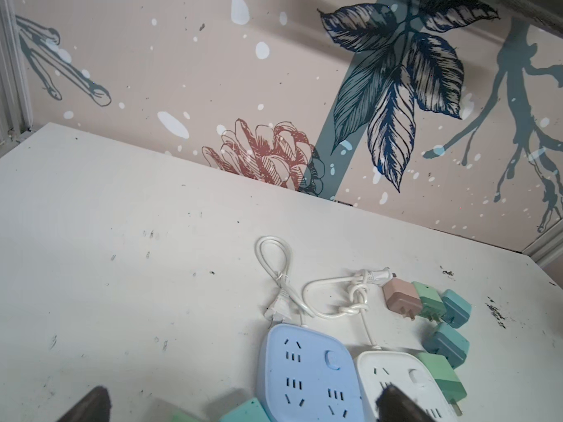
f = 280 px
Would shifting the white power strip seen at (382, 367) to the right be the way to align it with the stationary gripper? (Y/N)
N
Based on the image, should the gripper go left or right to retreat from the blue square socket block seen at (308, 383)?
left
